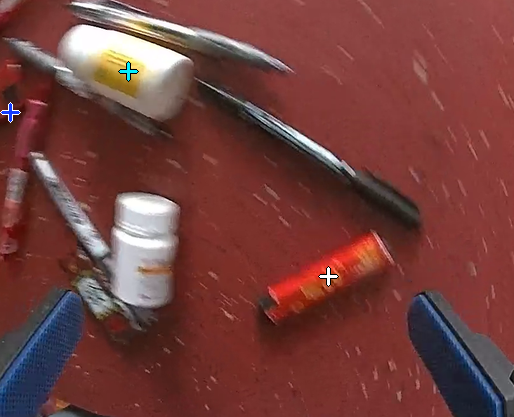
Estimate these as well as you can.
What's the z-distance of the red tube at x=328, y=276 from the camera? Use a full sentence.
The distance between the lens and the red tube at x=328, y=276 is 8.3 in.

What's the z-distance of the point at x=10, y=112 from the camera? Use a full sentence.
The distance from the camera to the point at x=10, y=112 comes out to 9.3 in.

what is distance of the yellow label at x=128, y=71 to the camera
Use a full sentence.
Looking through the camera, the yellow label at x=128, y=71 is about 7.0 in away.

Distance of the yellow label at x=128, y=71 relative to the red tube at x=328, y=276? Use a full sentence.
The distance of the red tube at x=328, y=276 from the yellow label at x=128, y=71 is about 5.9 in.

